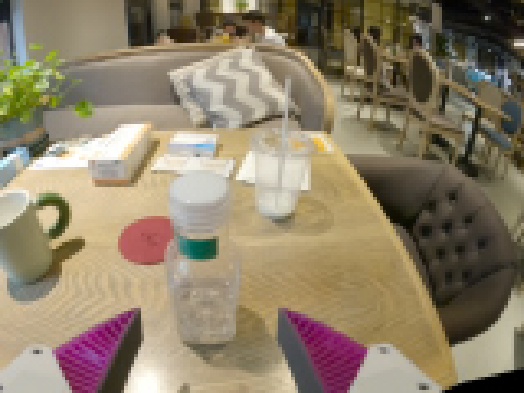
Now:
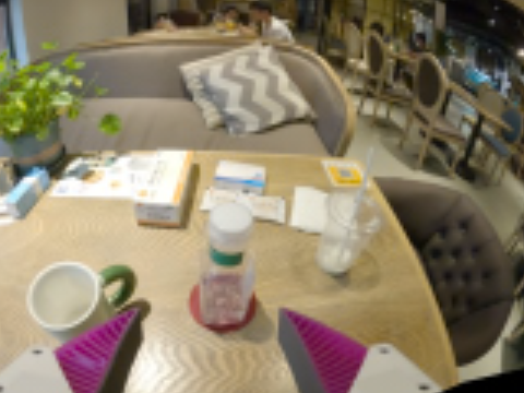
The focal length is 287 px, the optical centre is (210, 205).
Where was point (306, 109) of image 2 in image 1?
[289, 104]
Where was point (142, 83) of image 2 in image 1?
[134, 91]
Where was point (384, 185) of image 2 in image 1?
[358, 160]
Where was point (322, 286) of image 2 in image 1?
[259, 228]
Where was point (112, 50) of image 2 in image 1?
[106, 61]
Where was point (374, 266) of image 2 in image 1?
[325, 214]
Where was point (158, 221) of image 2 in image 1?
[110, 178]
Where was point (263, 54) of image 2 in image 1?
[246, 55]
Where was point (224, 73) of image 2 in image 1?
[207, 75]
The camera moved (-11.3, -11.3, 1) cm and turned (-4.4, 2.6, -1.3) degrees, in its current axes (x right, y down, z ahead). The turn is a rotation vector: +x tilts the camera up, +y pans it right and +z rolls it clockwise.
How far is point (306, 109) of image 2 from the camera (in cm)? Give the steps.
Same point in image 1: (289, 104)
Lens distortion: too large to triangulate
Depth by eye ≈ 117.8 cm
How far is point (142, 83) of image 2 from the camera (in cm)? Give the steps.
Same point in image 1: (134, 91)
Lens distortion: too large to triangulate
Depth by eye ≈ 139.2 cm
